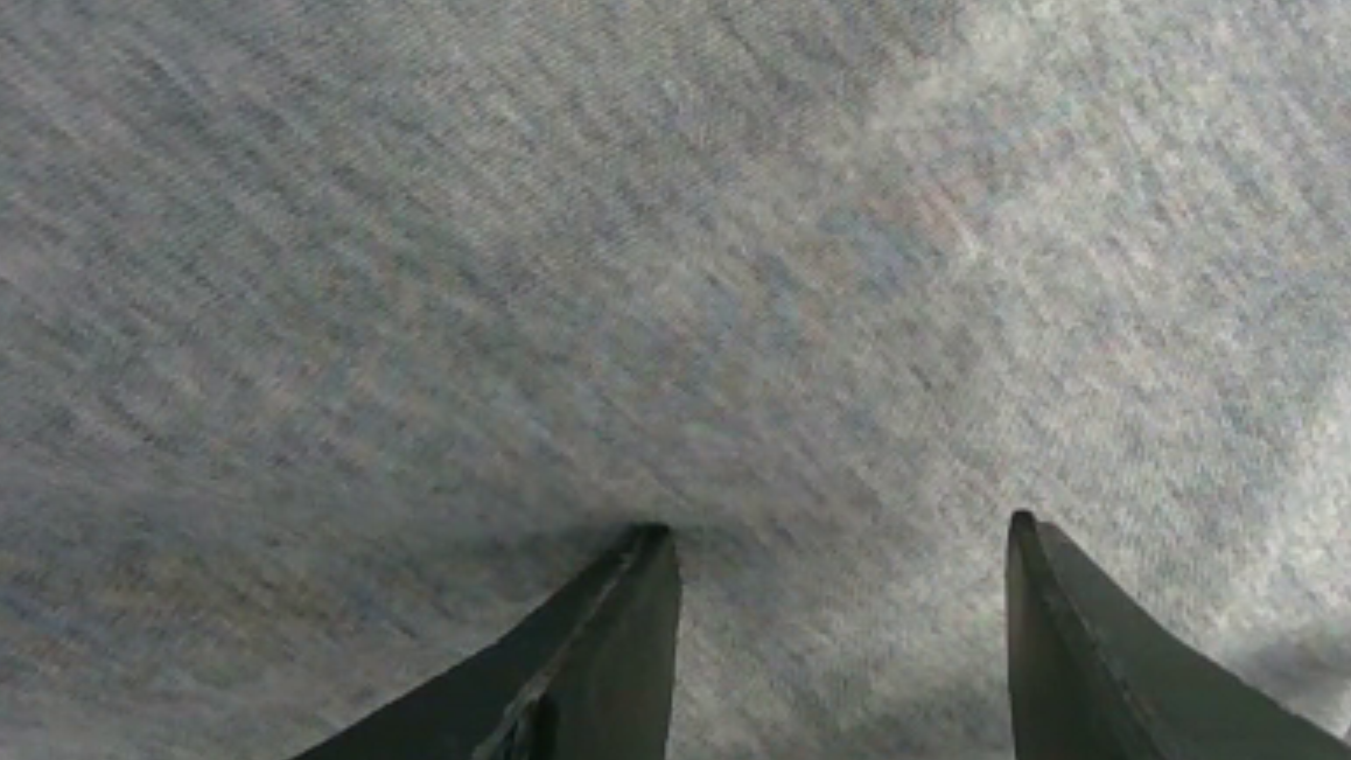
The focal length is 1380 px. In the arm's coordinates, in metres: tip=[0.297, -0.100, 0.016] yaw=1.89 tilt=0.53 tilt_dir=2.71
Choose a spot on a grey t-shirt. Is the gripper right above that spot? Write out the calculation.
Grey t-shirt: at (418, 64)
Spot straight below the gripper: (803, 519)
Error right in the image ≈ -0.035 m
Error up in the image ≈ 0.057 m
Image right, in the arm's axes = (cos(yaw), sin(yaw)) = (cos(1.89), sin(1.89)) = (-0.314, 0.949)
Image up, in the arm's axes = (-sin(yaw), cos(yaw)) = (-0.949, -0.314)
Move = error right * image right + error up * image up = -0.035 * (-0.314, 0.949) + 0.057 * (-0.949, -0.314) = (-0.043, -0.051) m
Goal = tip + move = (0.297, -0.100) + (-0.043, -0.051) = (0.254, -0.151) m
Length of the move = sqrt((-0.043)^2 + (-0.051)^2) = 0.067 m
Lined up (within 0.02 m)? 0.067 >= 0.02, so no
